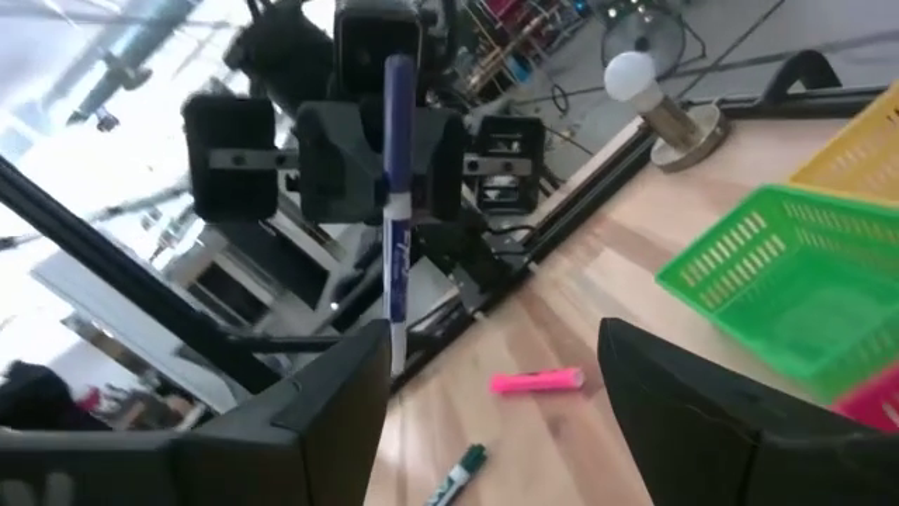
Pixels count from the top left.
<question>Panning which way, left or right, would carry the red basket seen at (868, 405) out of view before it ever reaches the centre?
A. left B. right</question>
<answer>A.</answer>
<question>Sweeping your eyes right to left across the picture, which one do you see second, the magenta marker seen at (559, 378) or the blue marker seen at (401, 65)?
A. the magenta marker B. the blue marker</question>
<answer>B.</answer>
<question>Suppose a coordinate system puts the magenta marker seen at (559, 378) at a higher x than the blue marker seen at (401, 65). Toward which image side, right or left, does x increase?
A. left B. right</question>
<answer>B.</answer>
<question>Would the camera flash's light be stronger by the time it reached the blue marker seen at (401, 65) than at the magenta marker seen at (559, 378)?
A. no B. yes</question>
<answer>B.</answer>
<question>If a sonar at the camera pinged, whose echo would come back last, the blue marker seen at (401, 65) or the magenta marker seen at (559, 378)?
A. the magenta marker B. the blue marker</question>
<answer>A.</answer>
